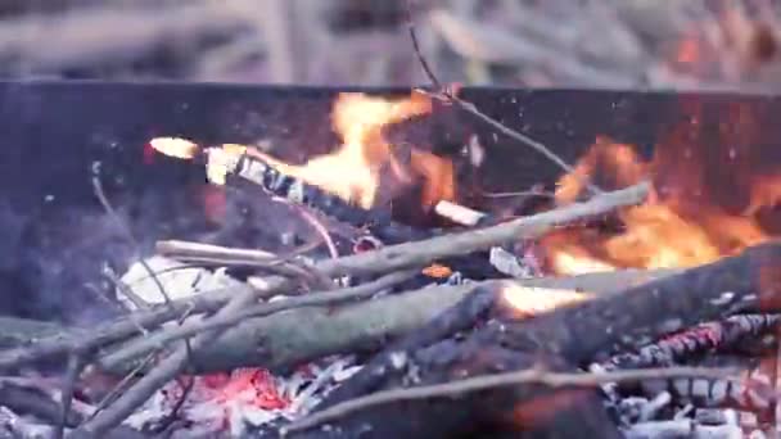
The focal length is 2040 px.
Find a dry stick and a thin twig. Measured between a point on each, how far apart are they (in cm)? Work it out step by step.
Dry stick: at (384, 321), depth ≈ 125.1 cm
Thin twig: at (496, 383), depth ≈ 117.2 cm
Gap across the image ≈ 7.2 cm
Depth gap = 125.1 − 117.2 = 7.9 cm
Straight-line distance = √(gap across the image² + depth gap²) = √(7.2² + 7.9²) = 10.7 cm
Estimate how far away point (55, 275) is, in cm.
133.2
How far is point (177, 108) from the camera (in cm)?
131.1
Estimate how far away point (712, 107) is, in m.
1.27
